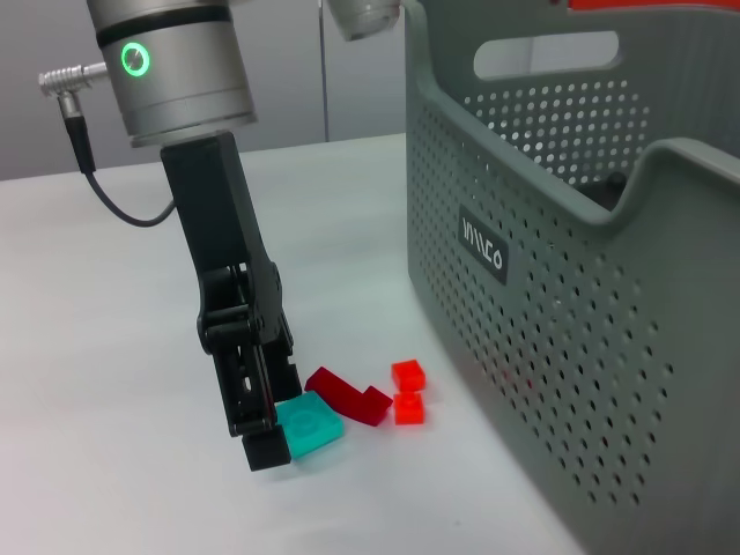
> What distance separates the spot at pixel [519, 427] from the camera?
About 33.9 cm.
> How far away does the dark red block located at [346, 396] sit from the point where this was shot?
About 39.0 cm.
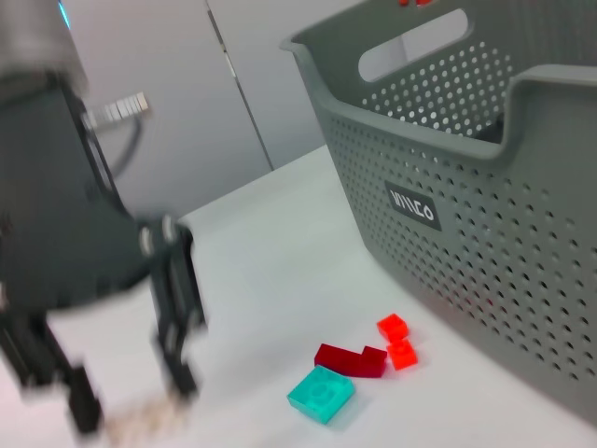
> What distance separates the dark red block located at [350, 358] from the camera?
About 38.1 cm.
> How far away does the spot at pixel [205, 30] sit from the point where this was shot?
About 74.1 cm.
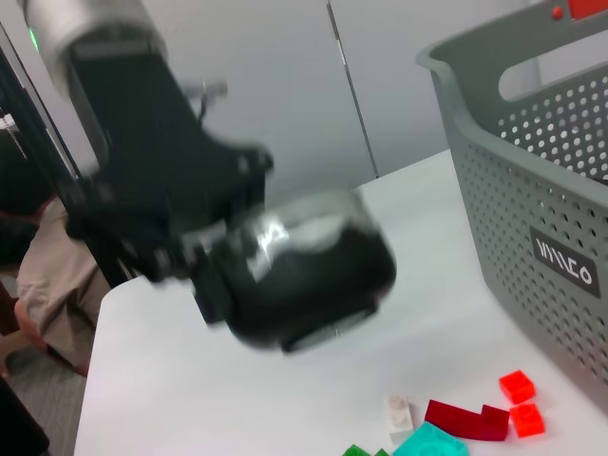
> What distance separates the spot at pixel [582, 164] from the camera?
About 47.1 cm.
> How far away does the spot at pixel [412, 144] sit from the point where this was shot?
About 80.3 cm.
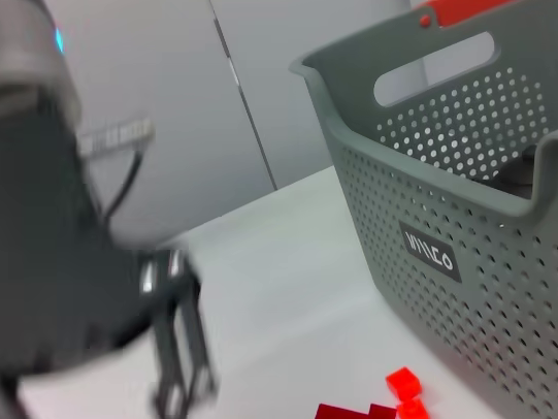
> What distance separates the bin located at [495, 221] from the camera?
About 25.6 cm.
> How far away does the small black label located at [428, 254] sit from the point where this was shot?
About 33.5 cm.
